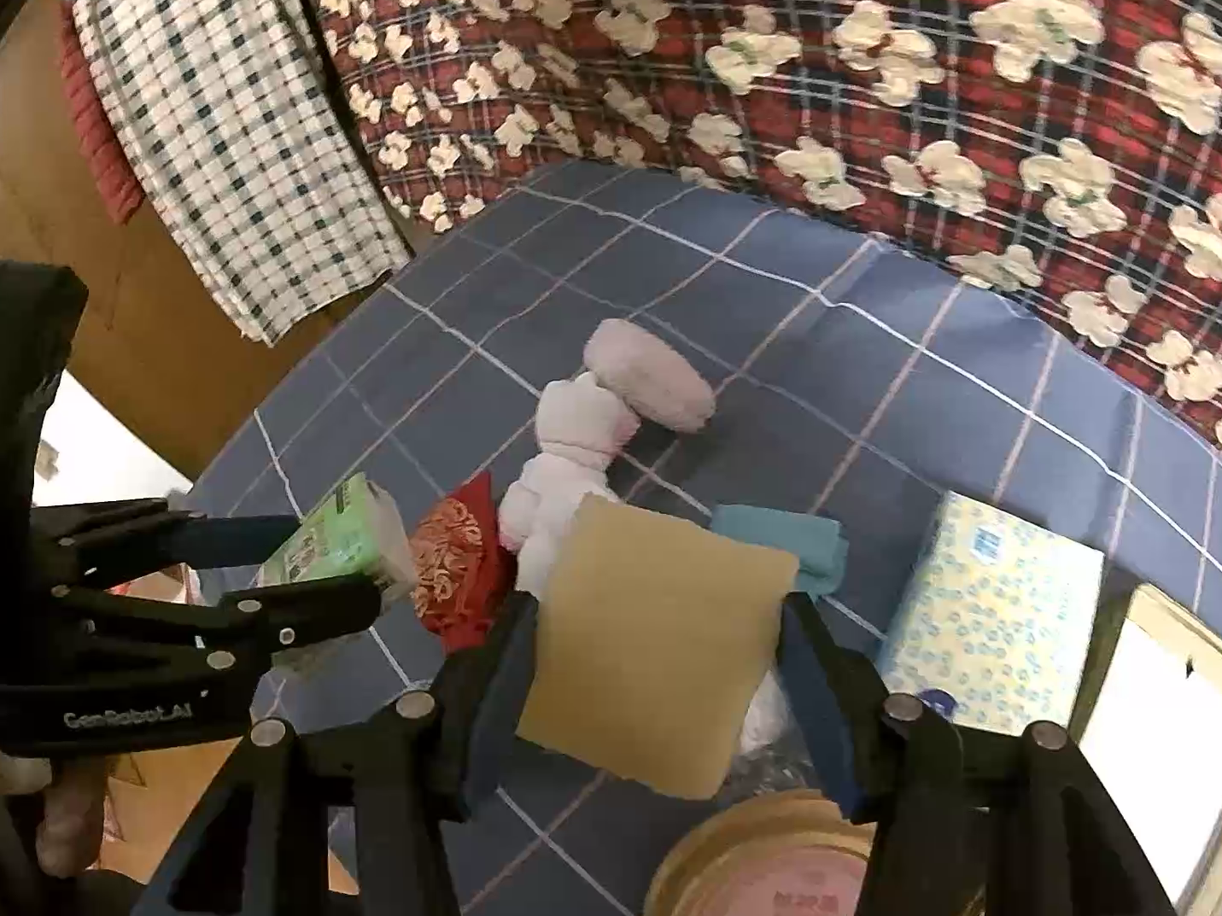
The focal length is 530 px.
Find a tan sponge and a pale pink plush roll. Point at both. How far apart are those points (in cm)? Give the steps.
Tan sponge: at (658, 649), depth ≈ 11.2 cm
Pale pink plush roll: at (650, 376), depth ≈ 26.4 cm
Offset in the image plane ≈ 8.7 cm
Depth offset = 26.4 − 11.2 = 15.2 cm
Distance = √(offset in the image plane² + depth offset²) = √(8.7² + 15.2²) = 17.5 cm
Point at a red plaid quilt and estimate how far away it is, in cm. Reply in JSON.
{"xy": [821, 51], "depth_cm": 25.3}
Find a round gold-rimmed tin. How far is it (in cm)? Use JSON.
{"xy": [769, 896], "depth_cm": 14.0}
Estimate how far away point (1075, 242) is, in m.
0.243
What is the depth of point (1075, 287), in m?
0.271
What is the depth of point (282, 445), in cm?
36.4
